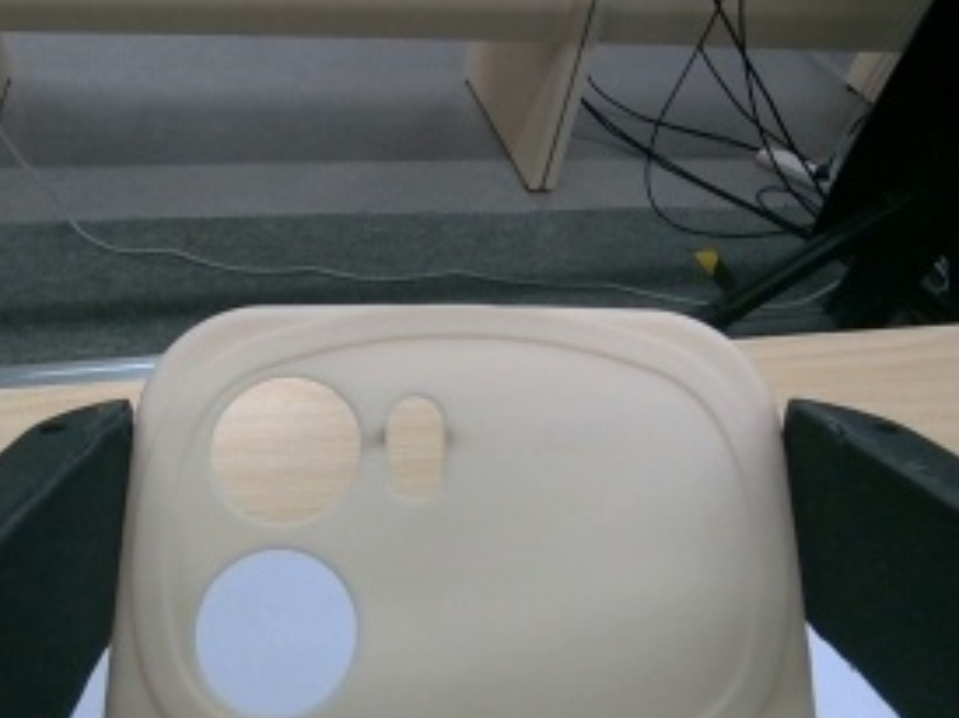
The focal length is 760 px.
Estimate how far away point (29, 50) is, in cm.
190.5
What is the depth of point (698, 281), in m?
1.50
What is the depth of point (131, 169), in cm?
159.2
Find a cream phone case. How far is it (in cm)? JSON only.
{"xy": [460, 607], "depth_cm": 9.0}
